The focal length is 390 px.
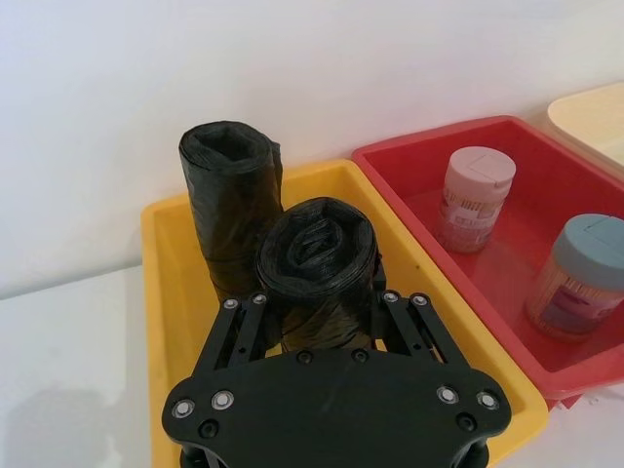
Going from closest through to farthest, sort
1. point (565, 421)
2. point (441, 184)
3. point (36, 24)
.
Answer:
point (36, 24), point (565, 421), point (441, 184)

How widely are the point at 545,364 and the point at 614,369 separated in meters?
0.08

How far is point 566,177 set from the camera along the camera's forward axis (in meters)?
0.34

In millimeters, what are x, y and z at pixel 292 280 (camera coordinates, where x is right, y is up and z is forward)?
(-7, -17, 143)

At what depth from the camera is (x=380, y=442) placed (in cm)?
8.8

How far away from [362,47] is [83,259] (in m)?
0.29

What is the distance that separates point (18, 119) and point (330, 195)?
237mm

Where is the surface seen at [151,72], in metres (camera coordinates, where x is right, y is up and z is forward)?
(-0.105, 0.108, 0.252)

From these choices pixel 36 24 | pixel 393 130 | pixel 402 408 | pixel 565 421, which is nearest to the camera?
pixel 402 408

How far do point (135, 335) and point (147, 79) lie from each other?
0.19 metres

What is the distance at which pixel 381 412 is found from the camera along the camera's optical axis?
9.4 cm

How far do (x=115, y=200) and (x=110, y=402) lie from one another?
0.497 feet

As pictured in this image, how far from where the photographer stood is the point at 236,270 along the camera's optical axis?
0.22 metres

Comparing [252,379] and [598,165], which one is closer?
[252,379]

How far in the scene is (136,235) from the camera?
338 millimetres

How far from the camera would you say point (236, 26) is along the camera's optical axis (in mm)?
248

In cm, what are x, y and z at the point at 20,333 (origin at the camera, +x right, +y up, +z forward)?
(-23.2, -7.9, 30.4)

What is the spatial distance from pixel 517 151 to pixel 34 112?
414 mm

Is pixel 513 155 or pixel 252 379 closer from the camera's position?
pixel 252 379

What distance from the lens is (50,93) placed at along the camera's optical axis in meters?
0.24

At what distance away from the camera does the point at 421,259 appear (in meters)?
0.24

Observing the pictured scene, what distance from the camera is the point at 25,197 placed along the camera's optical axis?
0.28 m

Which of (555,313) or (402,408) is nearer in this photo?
(402,408)
